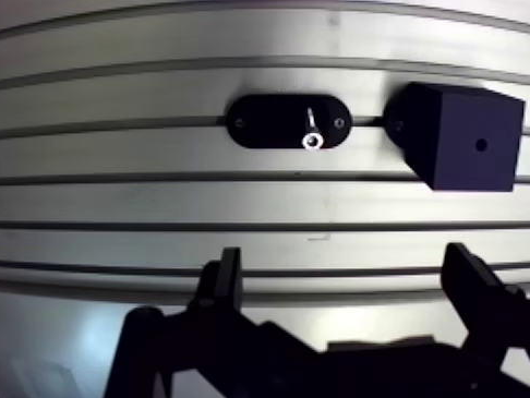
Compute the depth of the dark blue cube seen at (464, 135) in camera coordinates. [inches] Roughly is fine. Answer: The distance from the camera to the dark blue cube seen at (464, 135) is 11 in.
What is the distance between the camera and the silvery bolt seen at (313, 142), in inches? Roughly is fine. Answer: Relative to the camera, the silvery bolt seen at (313, 142) sits at a depth of 12 in.
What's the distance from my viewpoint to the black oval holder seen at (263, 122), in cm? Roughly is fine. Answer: The black oval holder seen at (263, 122) lies at roughly 33 cm from the camera.
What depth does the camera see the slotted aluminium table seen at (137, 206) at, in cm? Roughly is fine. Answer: The slotted aluminium table seen at (137, 206) sits 38 cm from the camera.
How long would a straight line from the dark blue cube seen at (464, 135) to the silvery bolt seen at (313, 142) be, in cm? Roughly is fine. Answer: The silvery bolt seen at (313, 142) lies at a distance from the dark blue cube seen at (464, 135) of about 11 cm.
